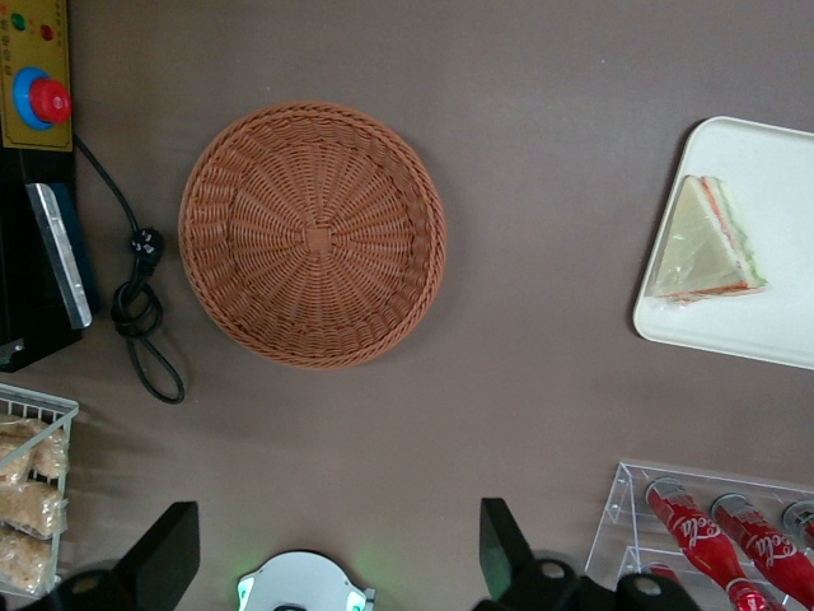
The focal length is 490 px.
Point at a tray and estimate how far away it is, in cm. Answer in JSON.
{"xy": [751, 325], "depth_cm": 60.8}
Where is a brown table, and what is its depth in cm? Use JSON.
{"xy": [533, 190], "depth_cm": 57.1}
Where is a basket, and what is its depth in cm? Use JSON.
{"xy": [313, 234], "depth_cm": 57.7}
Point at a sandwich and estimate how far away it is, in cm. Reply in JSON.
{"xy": [706, 245], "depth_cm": 58.1}
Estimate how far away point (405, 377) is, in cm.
63.6
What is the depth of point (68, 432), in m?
0.65
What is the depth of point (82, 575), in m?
0.10
